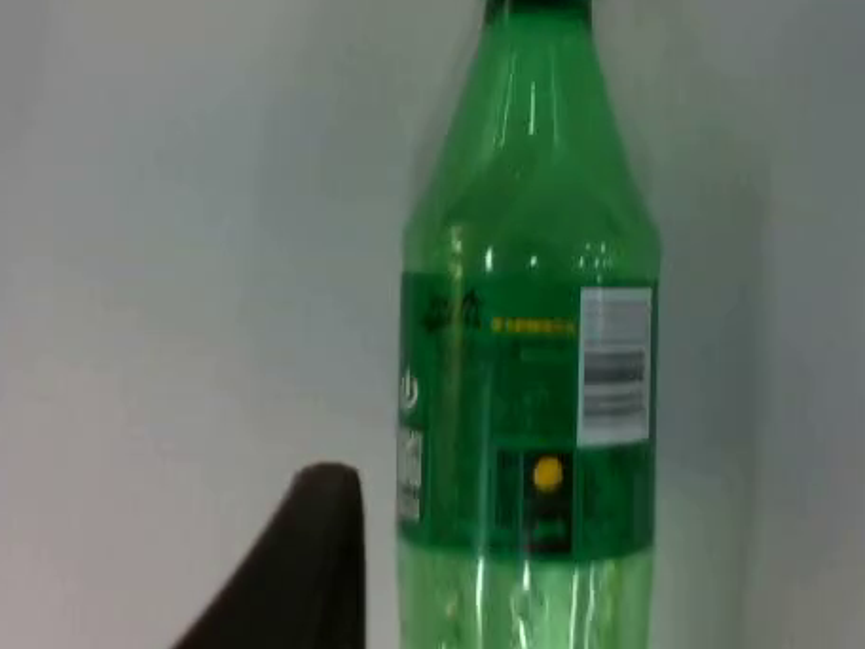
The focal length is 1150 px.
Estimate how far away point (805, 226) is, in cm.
31.2
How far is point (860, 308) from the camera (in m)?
0.310
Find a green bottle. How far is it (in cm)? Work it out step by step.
Position in the image: (528, 295)
Opposite edges: (405, 278), (657, 283)
Size in the image = sqrt((657 - 405)^2 + (283 - 278)^2) = 252 px
Actual size ≈ 6.0 cm
Depth = focal length * actual size / size in the image = 1150 * 6.0 / 252 = 27.4 cm
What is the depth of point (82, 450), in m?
0.325
